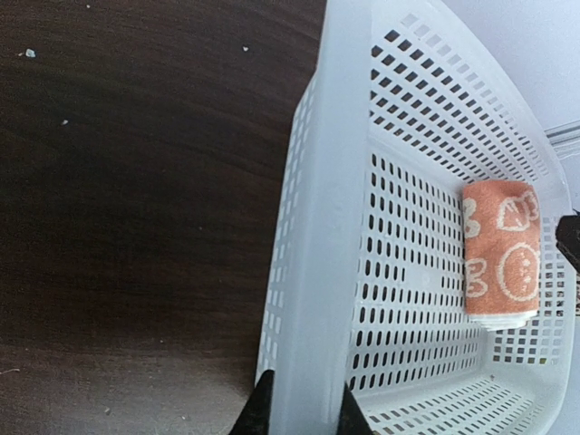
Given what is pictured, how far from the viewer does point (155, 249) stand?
13.8 cm

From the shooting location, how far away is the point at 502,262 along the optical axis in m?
0.233

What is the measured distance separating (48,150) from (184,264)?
0.093 metres

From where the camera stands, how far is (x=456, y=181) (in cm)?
26.3

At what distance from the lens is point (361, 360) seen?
0.609 ft

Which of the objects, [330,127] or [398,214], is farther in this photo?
[398,214]

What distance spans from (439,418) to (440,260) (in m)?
0.131

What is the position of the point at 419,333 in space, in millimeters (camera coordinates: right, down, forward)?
(97, 86, 221)

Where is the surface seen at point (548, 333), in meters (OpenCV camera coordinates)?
(0.266, 0.112, 0.234)

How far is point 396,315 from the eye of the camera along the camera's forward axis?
20.6cm

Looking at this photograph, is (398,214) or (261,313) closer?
(261,313)

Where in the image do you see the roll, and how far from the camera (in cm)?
[502, 254], 23.4 cm

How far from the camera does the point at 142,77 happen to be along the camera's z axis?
0.142 m

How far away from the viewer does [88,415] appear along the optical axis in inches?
4.14

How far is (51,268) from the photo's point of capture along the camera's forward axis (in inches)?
4.30

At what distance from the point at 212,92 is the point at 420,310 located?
21.6 centimetres

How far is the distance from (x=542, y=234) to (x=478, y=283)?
0.111 meters
